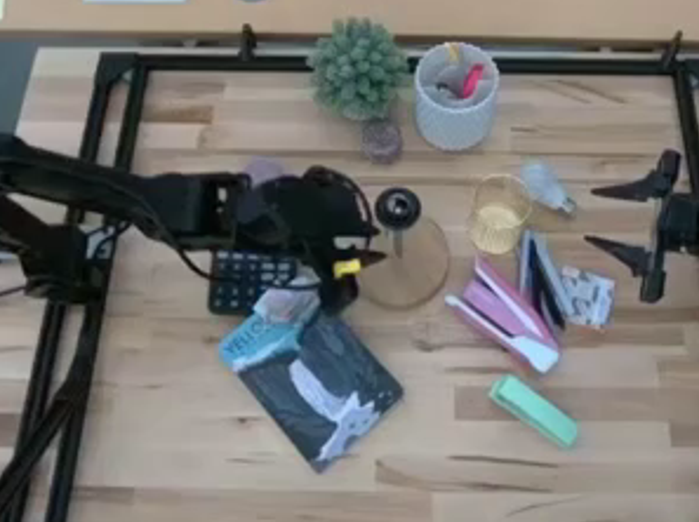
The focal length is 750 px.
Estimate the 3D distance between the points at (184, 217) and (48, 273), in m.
0.26
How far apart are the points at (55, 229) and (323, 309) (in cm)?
34.6
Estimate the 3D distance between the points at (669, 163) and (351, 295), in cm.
40.8
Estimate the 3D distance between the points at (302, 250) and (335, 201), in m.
0.07
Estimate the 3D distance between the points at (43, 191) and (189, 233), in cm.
14.1
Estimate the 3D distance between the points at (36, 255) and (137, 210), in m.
0.22
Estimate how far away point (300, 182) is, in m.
0.77
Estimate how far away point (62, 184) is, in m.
0.70
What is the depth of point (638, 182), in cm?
91.1
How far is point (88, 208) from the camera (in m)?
0.74
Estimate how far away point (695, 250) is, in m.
0.82
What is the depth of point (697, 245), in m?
0.82
